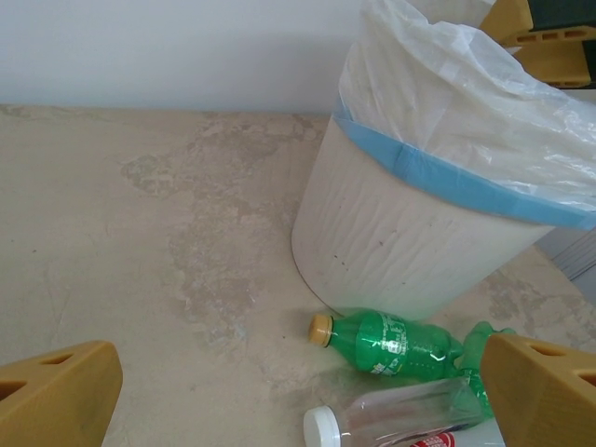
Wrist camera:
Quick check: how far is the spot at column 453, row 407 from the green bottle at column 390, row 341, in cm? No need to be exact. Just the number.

8

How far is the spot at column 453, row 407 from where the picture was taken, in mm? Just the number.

331

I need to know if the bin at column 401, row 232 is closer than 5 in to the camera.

No

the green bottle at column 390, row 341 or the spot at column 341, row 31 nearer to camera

green bottle at column 390, row 341

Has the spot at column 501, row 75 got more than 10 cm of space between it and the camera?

Yes

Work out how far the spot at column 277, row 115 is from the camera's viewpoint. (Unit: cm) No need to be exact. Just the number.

68

